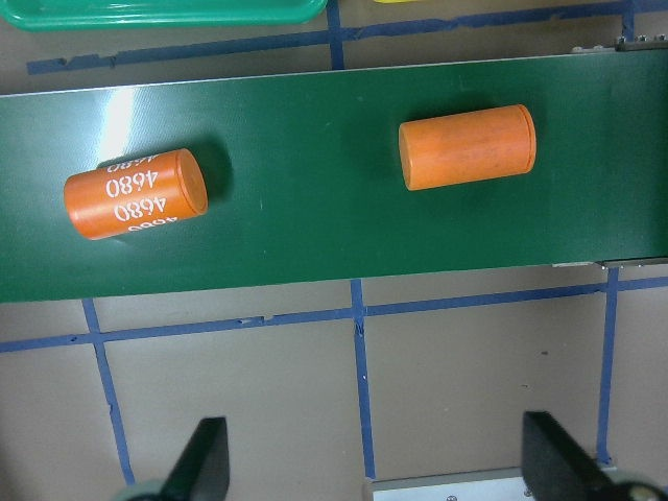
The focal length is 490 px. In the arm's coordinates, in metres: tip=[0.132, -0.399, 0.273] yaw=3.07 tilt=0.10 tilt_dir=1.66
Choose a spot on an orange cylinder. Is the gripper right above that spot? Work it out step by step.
Orange cylinder: at (157, 190)
Going straight down, the gripper lands at: (348, 271)
Offset right in the image ≈ -0.124 m
Offset up in the image ≈ 0.066 m
Image right, in the arm's axes = (cos(yaw), sin(yaw)) = (cos(3.07), sin(3.07)) = (-0.997, 0.072)
Image up, in the arm's axes = (-sin(yaw), cos(yaw)) = (-0.072, -0.997)
Move = offset right × image right + offset up × image up = -0.124 × (-0.997, 0.072) + 0.066 × (-0.072, -0.997) = (0.119, -0.075) m
New position = tip + move = (0.132, -0.399) + (0.119, -0.075) = (0.251, -0.474) m
Length of the move = √(0.119² + (-0.075)²) = 0.141 m
Lined up (within 0.02 m)? 0.141 ≥ 0.02, so no
